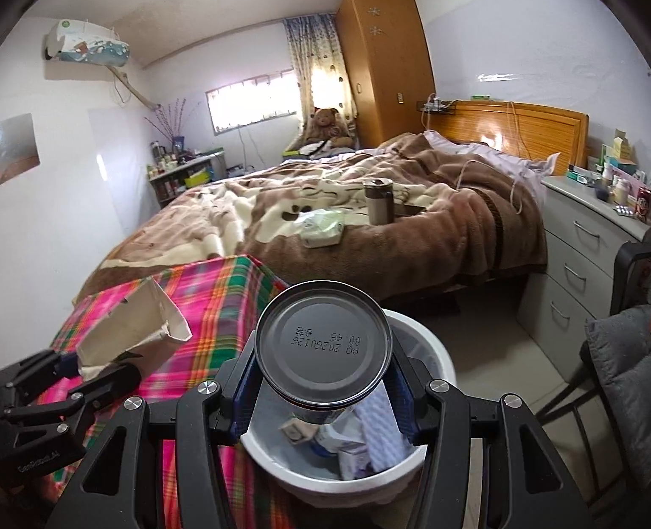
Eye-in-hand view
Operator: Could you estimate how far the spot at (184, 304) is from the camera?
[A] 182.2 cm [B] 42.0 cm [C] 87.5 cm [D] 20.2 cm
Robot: B
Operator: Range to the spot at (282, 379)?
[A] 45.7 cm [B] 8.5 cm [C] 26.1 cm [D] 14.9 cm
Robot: B
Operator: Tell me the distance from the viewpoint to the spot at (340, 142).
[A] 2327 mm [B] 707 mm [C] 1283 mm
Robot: A
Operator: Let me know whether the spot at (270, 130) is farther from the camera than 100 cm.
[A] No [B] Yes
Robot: B
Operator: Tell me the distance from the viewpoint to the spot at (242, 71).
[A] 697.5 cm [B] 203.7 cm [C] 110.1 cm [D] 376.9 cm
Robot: B
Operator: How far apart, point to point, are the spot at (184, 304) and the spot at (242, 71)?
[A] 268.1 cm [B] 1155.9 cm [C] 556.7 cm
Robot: A
